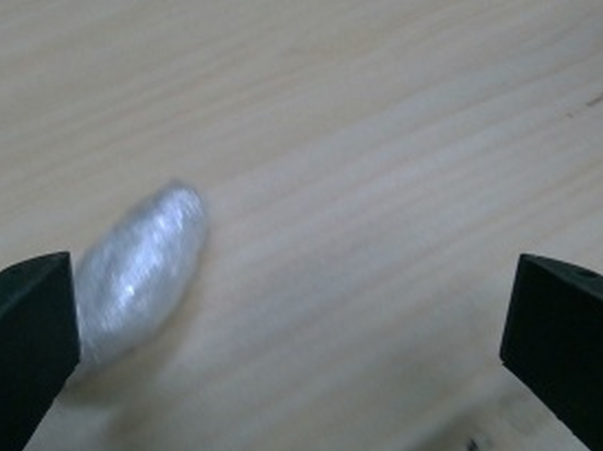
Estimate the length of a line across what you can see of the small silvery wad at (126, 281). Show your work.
Real size: about 2.6 cm
Opposite edges: (92, 247), (163, 318)
Size in the image = sqrt((163 - 92)^2 + (318 - 247)^2) = 100 px
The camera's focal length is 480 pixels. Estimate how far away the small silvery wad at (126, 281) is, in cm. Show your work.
Distance from the camera = focal length * real size / size in the image = 480 * 2.6 / 100 = 12.5 cm
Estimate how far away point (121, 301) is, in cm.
11.4
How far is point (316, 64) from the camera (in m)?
0.173
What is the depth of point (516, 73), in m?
0.163
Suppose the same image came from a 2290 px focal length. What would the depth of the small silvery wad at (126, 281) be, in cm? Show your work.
Distance from the camera = focal length * real size / size in the image = 2290 * 2.6 / 100 = 59.5 cm
